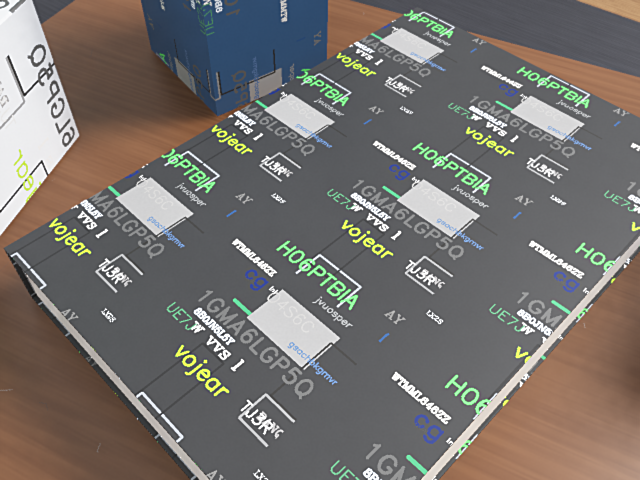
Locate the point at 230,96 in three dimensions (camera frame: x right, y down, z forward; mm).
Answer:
(-45, -72, 329)

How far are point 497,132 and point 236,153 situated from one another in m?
0.112

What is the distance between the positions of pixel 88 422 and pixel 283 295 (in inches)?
3.19

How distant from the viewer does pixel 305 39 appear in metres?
0.336

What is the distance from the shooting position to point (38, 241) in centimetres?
23.8

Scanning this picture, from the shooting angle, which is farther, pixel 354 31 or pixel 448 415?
pixel 354 31

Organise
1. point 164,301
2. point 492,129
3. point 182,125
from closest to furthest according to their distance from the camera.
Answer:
point 164,301, point 492,129, point 182,125

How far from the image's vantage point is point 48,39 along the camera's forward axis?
37.6 cm

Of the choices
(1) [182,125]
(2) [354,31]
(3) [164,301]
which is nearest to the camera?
(3) [164,301]

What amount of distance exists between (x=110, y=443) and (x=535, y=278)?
15.7 cm

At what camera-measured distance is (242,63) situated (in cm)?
32.0

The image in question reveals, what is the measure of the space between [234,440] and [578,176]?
6.71 inches

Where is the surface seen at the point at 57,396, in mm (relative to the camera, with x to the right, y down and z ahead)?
(-94, 56, 232)

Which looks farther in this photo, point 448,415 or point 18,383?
point 18,383

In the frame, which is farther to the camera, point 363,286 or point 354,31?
point 354,31

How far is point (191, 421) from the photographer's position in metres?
0.194

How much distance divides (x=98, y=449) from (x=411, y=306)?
116mm

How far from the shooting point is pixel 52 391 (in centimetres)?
23.4

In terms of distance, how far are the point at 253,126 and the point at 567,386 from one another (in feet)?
0.533

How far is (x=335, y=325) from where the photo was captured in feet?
0.708

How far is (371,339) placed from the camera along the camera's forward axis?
0.213 meters

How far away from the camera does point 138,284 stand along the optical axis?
0.226 m

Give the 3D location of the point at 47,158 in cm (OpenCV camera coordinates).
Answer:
(-12.5, -3.8, 30.0)
